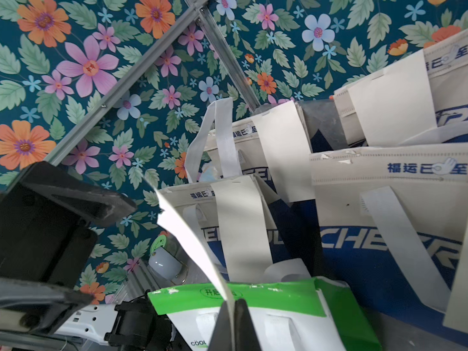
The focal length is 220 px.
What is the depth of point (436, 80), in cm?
23.2
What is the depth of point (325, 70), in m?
0.64
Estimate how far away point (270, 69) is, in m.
0.75
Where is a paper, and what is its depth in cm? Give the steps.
Location: (391, 95)
Edges: (382, 69), (413, 135)
Size in the image = √((413 − 382)² + (135 − 69)²) = 73 px
Real size ≈ 8.5 cm
Distance = focal length × real size / size in the image = 220 × 8.5 / 73 = 25.6 cm
